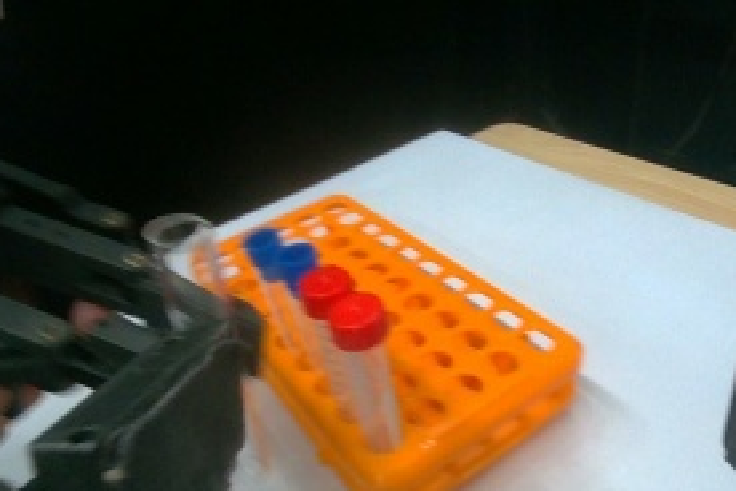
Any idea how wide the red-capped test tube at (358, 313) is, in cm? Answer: 1.7 centimetres
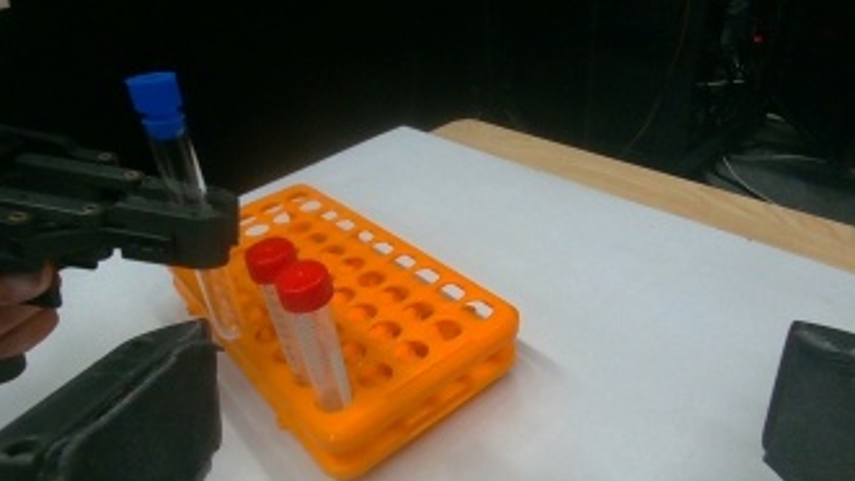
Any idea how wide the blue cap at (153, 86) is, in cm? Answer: 1.6 centimetres
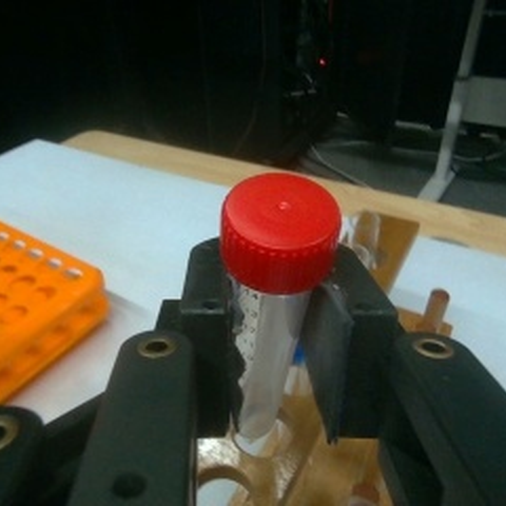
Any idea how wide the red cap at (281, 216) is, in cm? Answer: 1.7 centimetres
